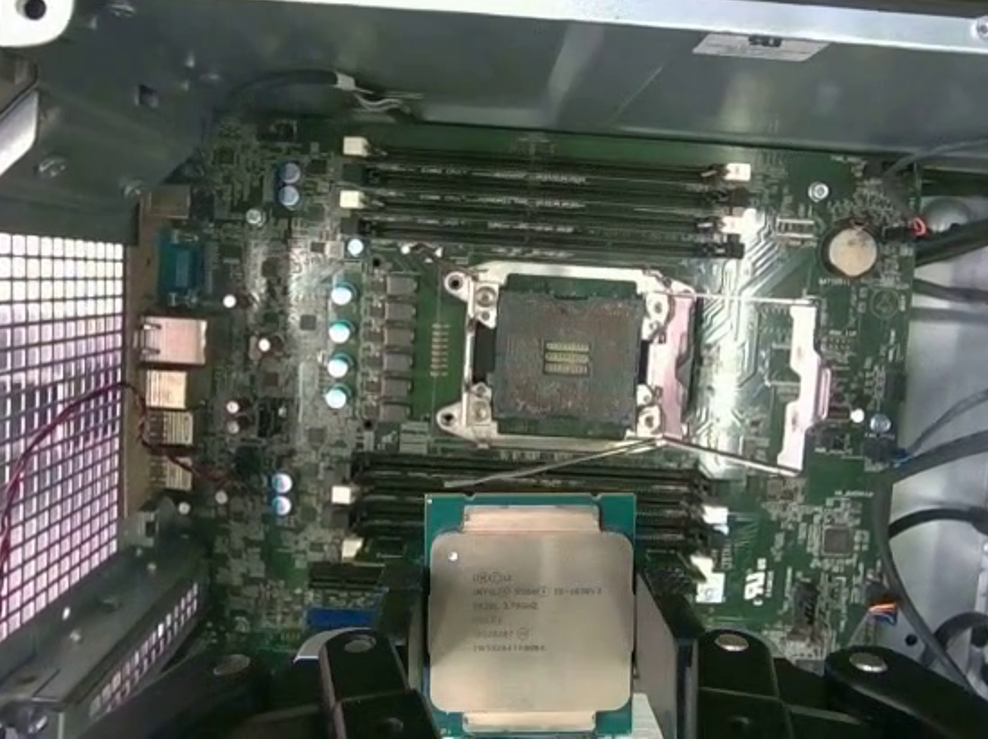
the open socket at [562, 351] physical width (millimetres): 91
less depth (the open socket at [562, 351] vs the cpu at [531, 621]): cpu
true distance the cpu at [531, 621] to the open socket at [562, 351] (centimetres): 15.7
